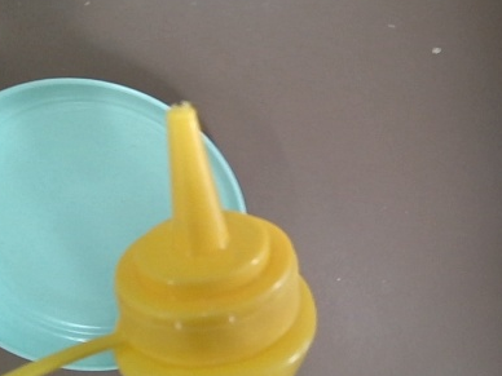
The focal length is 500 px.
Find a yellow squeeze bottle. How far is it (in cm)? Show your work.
Pixel: (216, 321)
Endpoints: (116, 291), (306, 352)
Size in the image = √((306 - 116)² + (352 - 291)²) = 200 px
Actual size ≈ 3.9 cm
Depth = focal length × actual size / size in the image = 500 × 3.9 / 200 = 9.8 cm
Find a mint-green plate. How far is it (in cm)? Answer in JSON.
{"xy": [42, 184], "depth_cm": 31.3}
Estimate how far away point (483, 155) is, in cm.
36.5
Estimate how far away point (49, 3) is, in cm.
28.2
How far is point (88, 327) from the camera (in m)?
0.353
